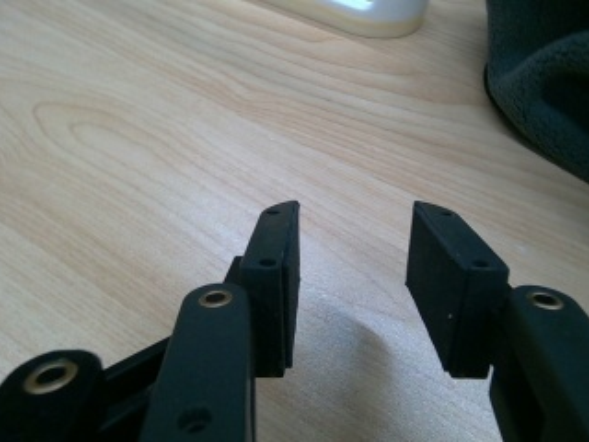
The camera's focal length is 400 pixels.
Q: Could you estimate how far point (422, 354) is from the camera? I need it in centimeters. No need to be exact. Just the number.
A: 12
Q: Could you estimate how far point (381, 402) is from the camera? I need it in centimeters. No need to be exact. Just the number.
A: 11
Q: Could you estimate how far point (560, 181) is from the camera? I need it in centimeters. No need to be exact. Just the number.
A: 16
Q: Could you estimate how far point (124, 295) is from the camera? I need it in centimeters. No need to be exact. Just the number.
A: 12
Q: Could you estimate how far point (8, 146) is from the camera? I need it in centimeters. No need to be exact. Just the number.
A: 16
